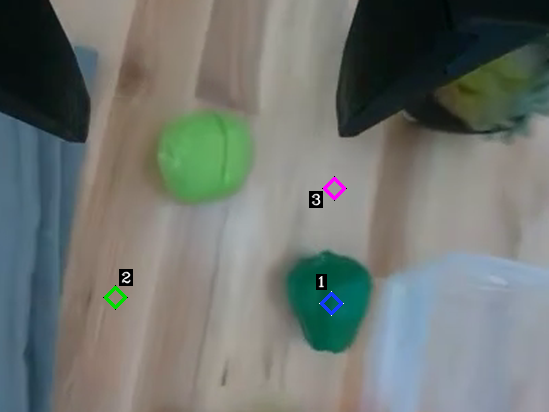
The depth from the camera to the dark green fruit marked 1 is 9 inches.
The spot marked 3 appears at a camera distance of 11 inches.
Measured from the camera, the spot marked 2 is 9 inches away.
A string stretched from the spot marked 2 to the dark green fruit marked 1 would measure 5 inches.
